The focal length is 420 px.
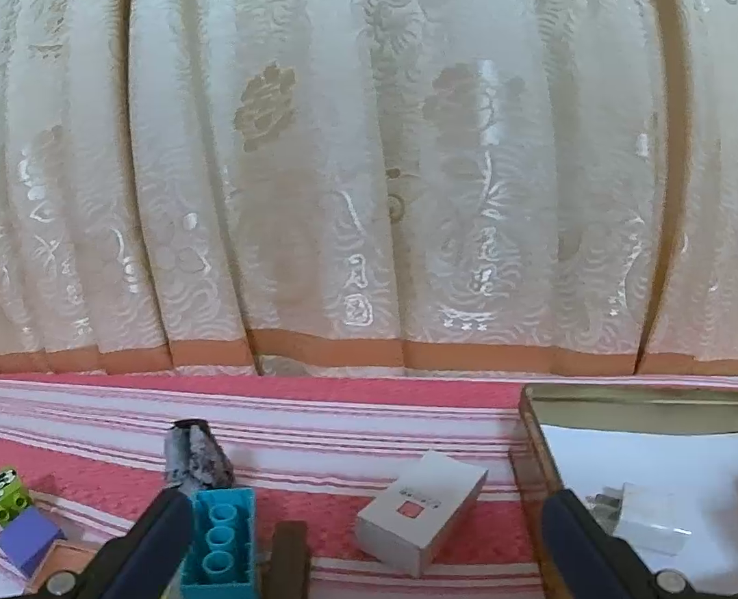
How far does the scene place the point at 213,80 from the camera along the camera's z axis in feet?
1.203

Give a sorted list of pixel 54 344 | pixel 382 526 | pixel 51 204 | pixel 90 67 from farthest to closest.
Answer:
pixel 54 344, pixel 51 204, pixel 90 67, pixel 382 526

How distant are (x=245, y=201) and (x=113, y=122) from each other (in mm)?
163

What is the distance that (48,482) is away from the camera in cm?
22.5

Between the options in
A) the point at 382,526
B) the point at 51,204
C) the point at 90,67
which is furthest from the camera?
the point at 51,204

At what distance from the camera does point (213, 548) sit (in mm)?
148

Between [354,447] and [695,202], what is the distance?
41.1cm

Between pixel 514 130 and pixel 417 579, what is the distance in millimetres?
353

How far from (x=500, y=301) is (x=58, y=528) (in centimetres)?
40.2

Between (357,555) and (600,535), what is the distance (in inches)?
6.29

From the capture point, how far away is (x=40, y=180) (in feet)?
1.171

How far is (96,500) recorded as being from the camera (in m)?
0.216

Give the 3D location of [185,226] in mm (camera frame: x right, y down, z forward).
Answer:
(-167, -73, 358)

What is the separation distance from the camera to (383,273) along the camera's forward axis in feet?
1.255

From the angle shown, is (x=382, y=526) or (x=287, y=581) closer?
(x=287, y=581)

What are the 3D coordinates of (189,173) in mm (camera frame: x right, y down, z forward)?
(-158, -119, 343)

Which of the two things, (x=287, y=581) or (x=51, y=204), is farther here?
(x=51, y=204)

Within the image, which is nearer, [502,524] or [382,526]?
[382,526]

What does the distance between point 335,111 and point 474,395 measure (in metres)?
0.282

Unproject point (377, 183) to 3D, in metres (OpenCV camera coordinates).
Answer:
(0.007, -0.103, 0.359)

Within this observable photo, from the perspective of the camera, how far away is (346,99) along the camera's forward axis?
0.330 metres

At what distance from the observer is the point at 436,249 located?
1.265 ft

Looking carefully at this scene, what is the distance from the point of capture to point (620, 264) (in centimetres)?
37.5
